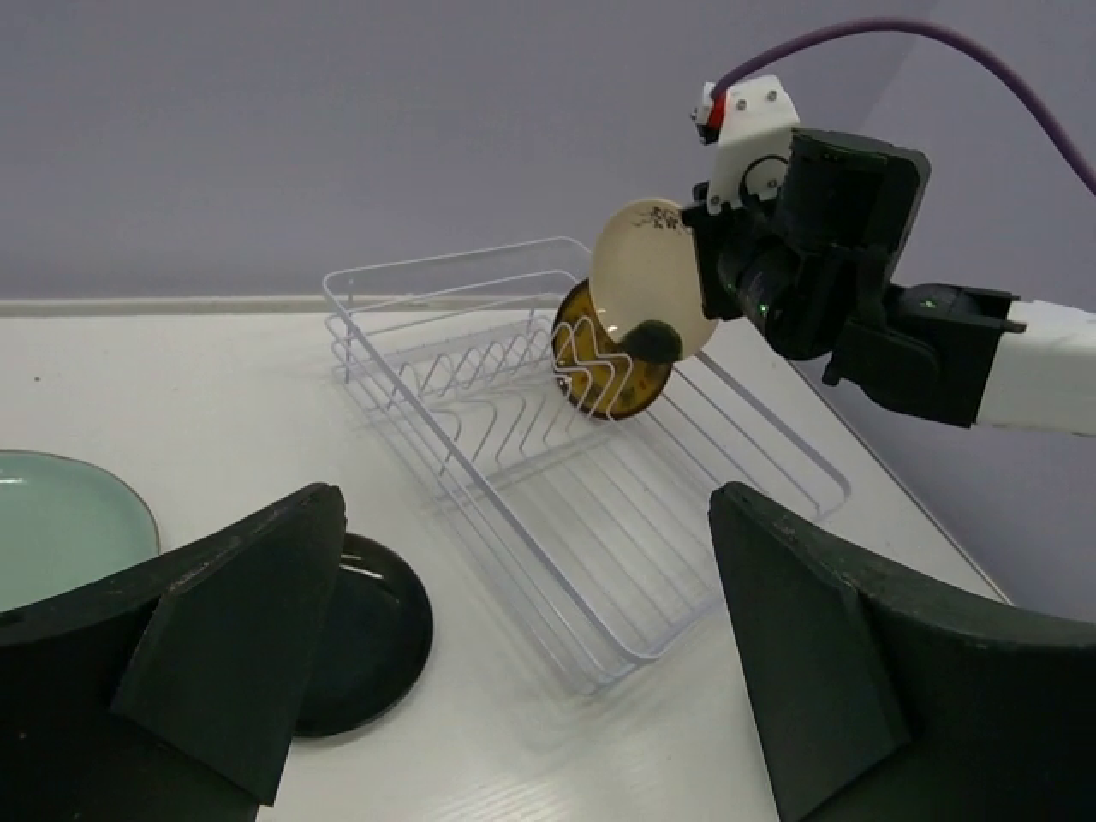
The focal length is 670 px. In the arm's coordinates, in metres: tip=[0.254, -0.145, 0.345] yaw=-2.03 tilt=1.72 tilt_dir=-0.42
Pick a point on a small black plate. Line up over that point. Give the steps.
Small black plate: at (379, 629)
Where the gripper would land: below the picture
Error right in the picture ≈ -0.016 m
Error up in the picture ≈ 0.150 m
Picture right, in the arm's axes = (cos(yaw), sin(yaw)) = (cos(-2.03), sin(-2.03)) = (-0.443, -0.896)
Picture up, in the arm's axes = (-sin(yaw), cos(yaw)) = (0.896, -0.443)
Move = error right * picture right + error up * picture up = -0.016 * (-0.443, -0.896) + 0.150 * (0.896, -0.443) = (0.141, -0.052) m
Goal = tip + move = (0.254, -0.145) + (0.141, -0.052) = (0.395, -0.197) m
Length of the move = sqrt(0.141^2 + (-0.052)^2) = 0.150 m
Lined up before the move (within 0.02 m)? 0.150 >= 0.02, so no
